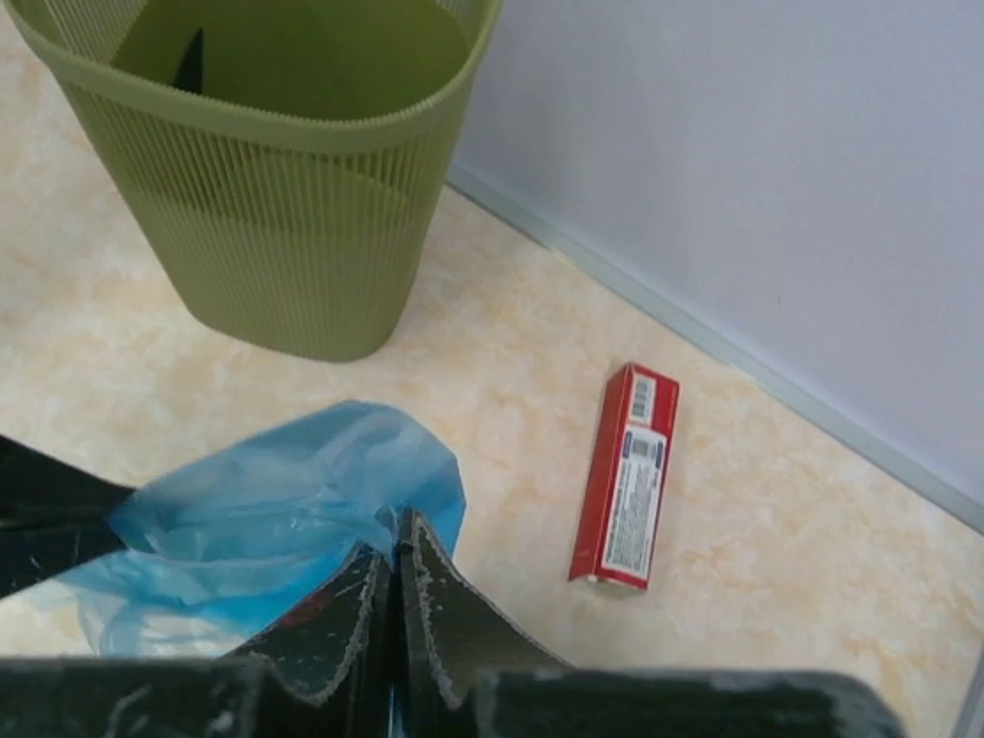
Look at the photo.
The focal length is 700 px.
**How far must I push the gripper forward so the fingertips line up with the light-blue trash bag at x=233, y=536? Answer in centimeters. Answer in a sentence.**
Along the tool axis, the light-blue trash bag at x=233, y=536 sits beyond the tool tip by 1.9 centimeters.

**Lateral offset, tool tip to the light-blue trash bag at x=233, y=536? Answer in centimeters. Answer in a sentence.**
The side offset from the fingertips to the light-blue trash bag at x=233, y=536 works out to 4.6 centimeters to the left.

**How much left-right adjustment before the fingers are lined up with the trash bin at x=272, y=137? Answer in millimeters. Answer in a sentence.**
To line the gripper up with the trash bin at x=272, y=137, it needs to move 63 millimeters to the left.

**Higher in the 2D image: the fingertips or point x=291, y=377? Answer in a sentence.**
In the 2D image, point x=291, y=377 appears higher than the fingertips.

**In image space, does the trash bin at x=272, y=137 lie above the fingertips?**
Yes.

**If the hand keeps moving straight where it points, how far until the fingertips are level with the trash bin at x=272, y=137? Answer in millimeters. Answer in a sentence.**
Depth-wise, along the approach, the trash bin at x=272, y=137 lies in front of the fingers by 233 millimeters.

